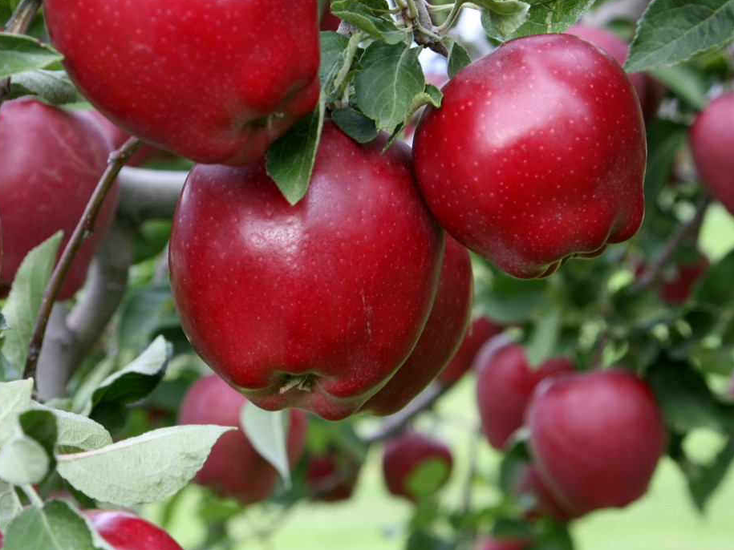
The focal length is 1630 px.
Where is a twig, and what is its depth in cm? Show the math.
Pixel: (75, 249)
Edges: (22, 373), (132, 138)
Size in the image = sqrt((132 - 22)**2 + (373 - 138)**2) = 259 px
Real size ~ 8.0 cm
Distance = focal length * real size / size in the image = 1630 * 8.0 / 259 = 50.3 cm
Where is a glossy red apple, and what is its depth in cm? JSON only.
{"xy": [188, 15], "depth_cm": 42.2}
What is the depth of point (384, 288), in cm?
47.3
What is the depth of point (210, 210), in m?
0.482
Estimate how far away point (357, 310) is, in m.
0.472
